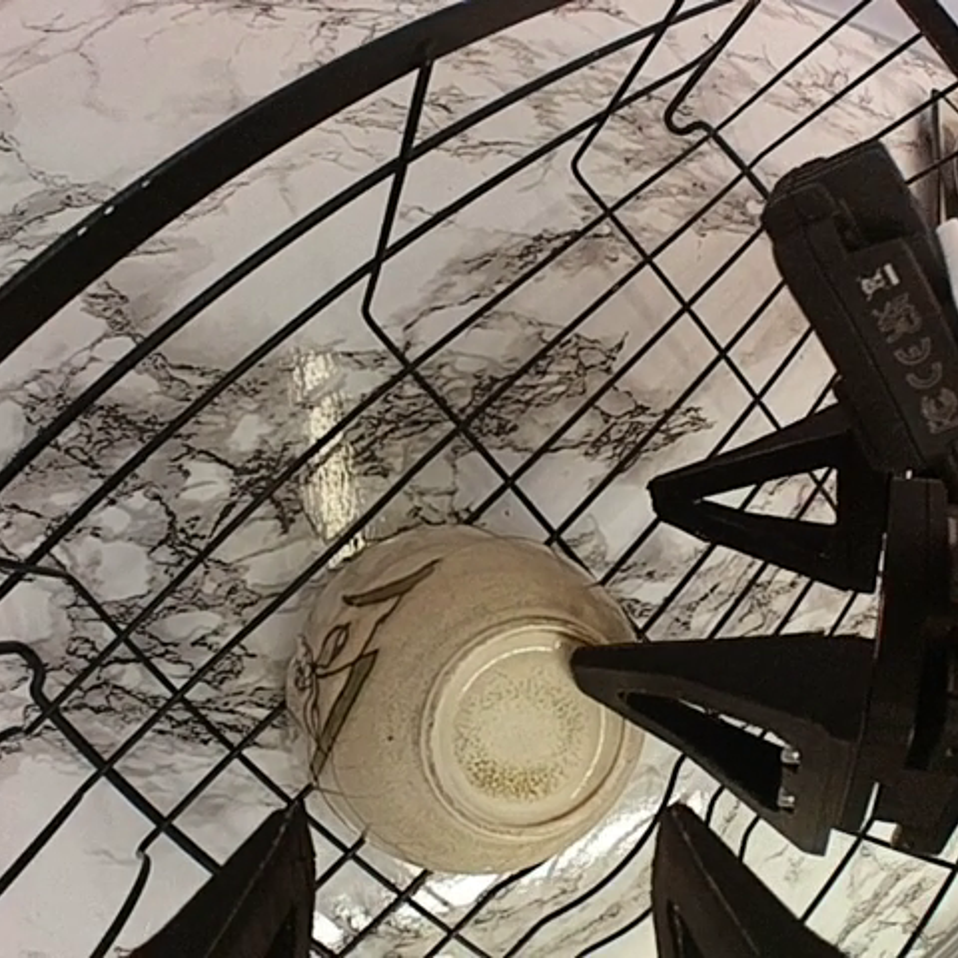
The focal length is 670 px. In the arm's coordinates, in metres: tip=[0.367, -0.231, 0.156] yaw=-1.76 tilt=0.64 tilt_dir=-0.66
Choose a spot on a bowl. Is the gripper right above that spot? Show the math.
Bowl: pixel (460, 749)
Spot straight below the gripper: (395, 746)
Offset right in the picture: about 0.015 m
Offset up in the picture: about -0.001 m
Picture right, in the arm's axes = (cos(yaw), sin(yaw)) = (cos(-1.76), sin(-1.76)) = (-0.188, -0.982)
Picture up, in the arm's axes = (-sin(yaw), cos(yaw)) = (0.982, -0.188)
Move = offset right * picture right + offset up * picture up = 0.015 * (-0.188, -0.982) + (-0.001) * (0.982, -0.188) = (-0.004, -0.015) m
Goal = tip + move = (0.367, -0.231) + (-0.004, -0.015) = (0.363, -0.246) m
Length of the move = sqrt((-0.004)^2 + (-0.015)^2) = 0.016 m
Lined up (within 0.02 m)? 0.016 < 0.02, so yes
